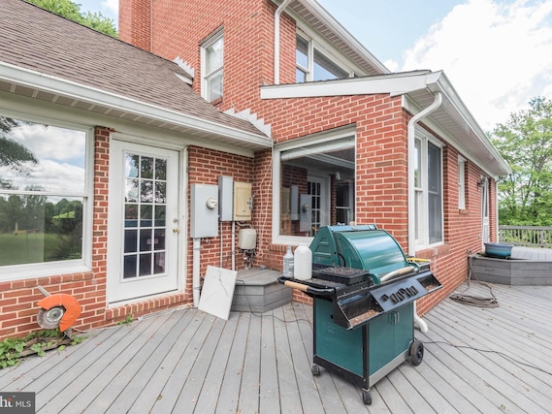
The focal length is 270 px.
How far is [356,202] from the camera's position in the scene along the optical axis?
11.4 ft

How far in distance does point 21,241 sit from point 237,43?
477 cm

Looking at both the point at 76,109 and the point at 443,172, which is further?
the point at 443,172

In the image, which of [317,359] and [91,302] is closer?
[317,359]

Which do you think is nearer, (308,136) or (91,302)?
(91,302)

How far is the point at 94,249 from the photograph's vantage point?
313 cm

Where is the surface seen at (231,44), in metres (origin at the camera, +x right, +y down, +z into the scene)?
(-0.90, -3.30, 5.44)

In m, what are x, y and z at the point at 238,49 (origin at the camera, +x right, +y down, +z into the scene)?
(-0.74, -3.09, 5.27)

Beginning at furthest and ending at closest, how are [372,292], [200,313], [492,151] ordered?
[492,151]
[200,313]
[372,292]

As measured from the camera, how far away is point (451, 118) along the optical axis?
12.5 feet

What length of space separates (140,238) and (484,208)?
940cm

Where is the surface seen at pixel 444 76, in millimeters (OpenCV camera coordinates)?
(1829, -1416, 2879)

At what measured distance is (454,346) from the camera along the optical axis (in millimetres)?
2743

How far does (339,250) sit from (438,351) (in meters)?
1.65

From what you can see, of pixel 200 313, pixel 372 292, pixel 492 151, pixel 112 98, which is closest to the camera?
pixel 372 292

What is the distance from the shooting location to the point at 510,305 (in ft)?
13.3

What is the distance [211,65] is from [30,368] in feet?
20.1

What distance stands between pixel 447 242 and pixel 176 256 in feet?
14.8

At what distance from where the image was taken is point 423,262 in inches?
97.4

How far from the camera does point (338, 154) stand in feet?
12.7

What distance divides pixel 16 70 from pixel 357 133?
11.4 feet

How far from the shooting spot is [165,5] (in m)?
7.39

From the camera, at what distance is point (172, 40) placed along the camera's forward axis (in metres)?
7.21
